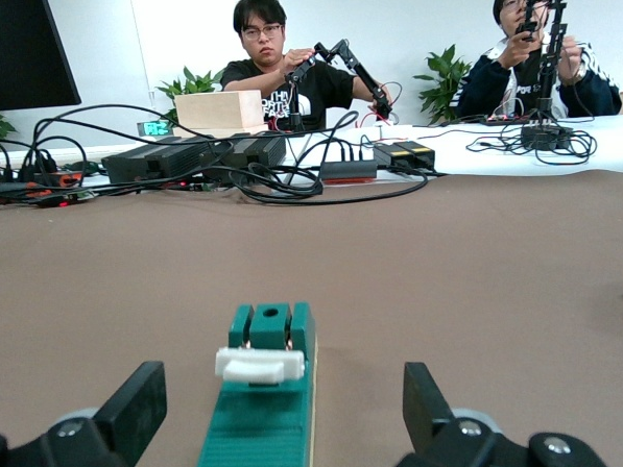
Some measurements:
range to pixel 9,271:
42.2cm
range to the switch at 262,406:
18.2cm
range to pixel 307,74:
176.5cm
